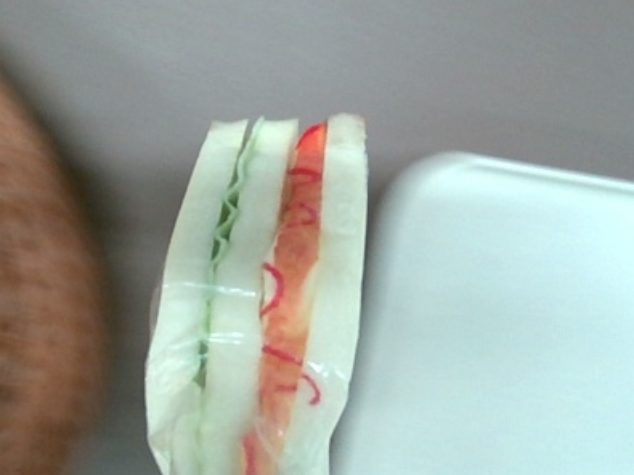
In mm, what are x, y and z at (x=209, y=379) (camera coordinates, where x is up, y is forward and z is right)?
(-33, 142, -25)

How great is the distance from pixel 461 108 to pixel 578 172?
0.209 ft

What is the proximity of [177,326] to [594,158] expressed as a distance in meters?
0.225

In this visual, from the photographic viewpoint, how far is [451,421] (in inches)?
12.44

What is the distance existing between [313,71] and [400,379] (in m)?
0.152

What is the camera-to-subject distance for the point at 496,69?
282 mm

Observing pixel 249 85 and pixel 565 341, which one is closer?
pixel 249 85

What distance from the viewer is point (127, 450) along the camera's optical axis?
0.993ft

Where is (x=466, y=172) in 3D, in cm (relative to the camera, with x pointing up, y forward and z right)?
(2.9, 28.8, 6.7)

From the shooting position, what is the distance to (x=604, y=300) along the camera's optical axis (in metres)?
0.308

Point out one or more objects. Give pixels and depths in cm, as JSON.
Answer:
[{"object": "cream tray", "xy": [573, 403], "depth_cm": 32.0}, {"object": "sandwich", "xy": [262, 320], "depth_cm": 15.1}]

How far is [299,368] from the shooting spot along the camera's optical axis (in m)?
0.147

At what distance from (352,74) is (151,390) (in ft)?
0.589

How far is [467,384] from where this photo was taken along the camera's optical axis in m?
0.312

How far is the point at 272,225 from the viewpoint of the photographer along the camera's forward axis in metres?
0.167

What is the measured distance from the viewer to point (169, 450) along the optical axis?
13.6cm

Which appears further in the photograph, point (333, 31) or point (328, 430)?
point (333, 31)

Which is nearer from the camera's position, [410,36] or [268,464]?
[268,464]
